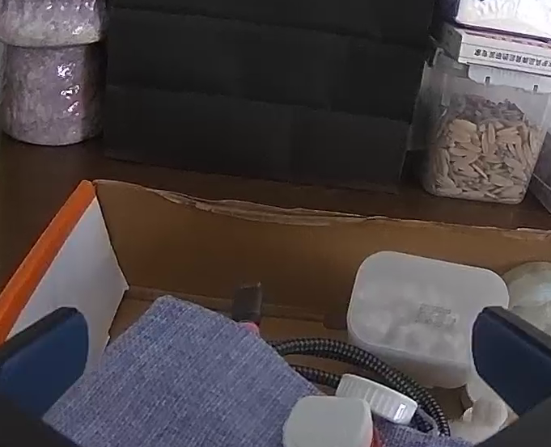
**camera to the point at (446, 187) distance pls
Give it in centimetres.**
Roughly 50.7 centimetres.

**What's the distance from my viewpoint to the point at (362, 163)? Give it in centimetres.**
Estimated at 49.9 centimetres.

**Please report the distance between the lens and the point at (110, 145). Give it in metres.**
Somewhere near 0.507 metres.

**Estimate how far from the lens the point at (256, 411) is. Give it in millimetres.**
I'd estimate 191 millimetres.

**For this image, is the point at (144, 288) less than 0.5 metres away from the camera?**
yes

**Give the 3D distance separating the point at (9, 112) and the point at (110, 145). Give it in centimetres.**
10.3 centimetres or so.

